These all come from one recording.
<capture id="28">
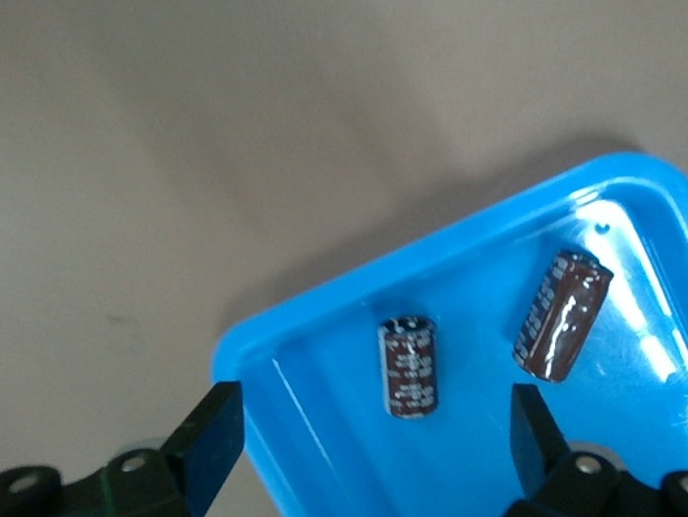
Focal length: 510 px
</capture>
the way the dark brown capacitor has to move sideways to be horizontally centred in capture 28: left.
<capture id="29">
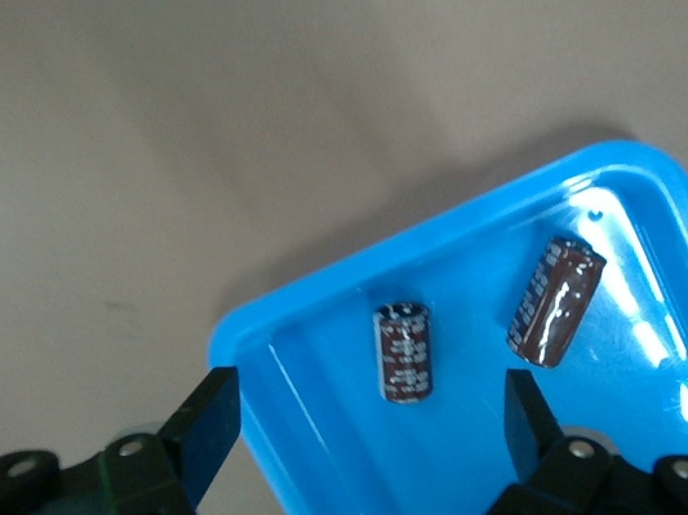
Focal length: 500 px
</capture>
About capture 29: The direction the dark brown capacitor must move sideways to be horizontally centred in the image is left.
